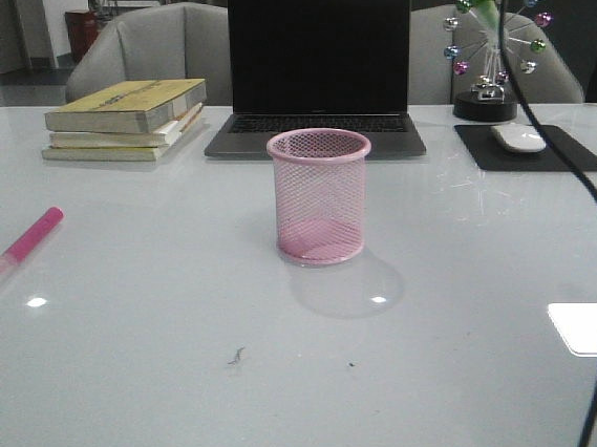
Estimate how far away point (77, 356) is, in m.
0.346
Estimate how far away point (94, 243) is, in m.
0.488
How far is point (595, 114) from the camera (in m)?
0.894
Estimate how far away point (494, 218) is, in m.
0.529
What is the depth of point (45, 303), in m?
0.399
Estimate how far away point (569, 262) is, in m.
0.450
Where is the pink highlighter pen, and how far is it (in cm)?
(54, 216), 50.8 cm
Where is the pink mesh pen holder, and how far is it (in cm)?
(320, 170), 41.5 cm
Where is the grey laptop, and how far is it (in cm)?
(325, 56), 86.5 cm
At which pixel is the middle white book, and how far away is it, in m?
(160, 137), 0.697 m
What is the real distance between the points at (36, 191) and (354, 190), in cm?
40.4
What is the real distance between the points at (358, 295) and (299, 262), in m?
0.067
